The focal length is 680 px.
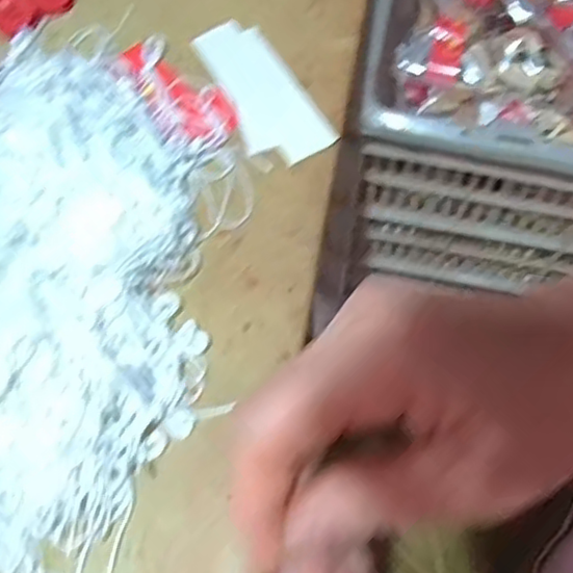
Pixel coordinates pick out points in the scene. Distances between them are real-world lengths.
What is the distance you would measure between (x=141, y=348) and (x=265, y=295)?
0.07 meters

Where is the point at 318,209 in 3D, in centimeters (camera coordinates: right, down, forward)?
(1.8, -4.2, 36.8)

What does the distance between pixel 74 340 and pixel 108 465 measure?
59 millimetres

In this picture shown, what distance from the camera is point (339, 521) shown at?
0.614 feet

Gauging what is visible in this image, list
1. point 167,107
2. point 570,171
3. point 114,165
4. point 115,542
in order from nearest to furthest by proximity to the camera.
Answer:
point 115,542 → point 114,165 → point 167,107 → point 570,171

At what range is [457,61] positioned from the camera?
0.58 m

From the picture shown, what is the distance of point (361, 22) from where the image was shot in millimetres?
413

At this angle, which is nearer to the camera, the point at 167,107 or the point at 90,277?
the point at 90,277

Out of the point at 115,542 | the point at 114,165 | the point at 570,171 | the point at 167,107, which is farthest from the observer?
the point at 570,171

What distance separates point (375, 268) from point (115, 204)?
40.0 cm

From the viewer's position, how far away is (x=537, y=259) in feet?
2.08

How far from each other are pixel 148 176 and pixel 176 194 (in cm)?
1.7

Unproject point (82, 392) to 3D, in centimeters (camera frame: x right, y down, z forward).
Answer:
(-9.2, 4.8, 31.0)

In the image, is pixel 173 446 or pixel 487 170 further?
pixel 487 170

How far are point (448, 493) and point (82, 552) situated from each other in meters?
0.19

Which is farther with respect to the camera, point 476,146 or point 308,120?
point 476,146

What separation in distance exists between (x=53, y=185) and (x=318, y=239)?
13.7cm

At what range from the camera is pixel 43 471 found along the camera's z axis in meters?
0.31

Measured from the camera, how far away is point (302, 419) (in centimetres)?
17.2

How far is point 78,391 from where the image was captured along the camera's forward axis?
30.9cm

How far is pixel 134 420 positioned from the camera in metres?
0.32

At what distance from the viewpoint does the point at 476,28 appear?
595 mm

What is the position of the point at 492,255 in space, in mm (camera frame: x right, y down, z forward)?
(200, -30, 649)
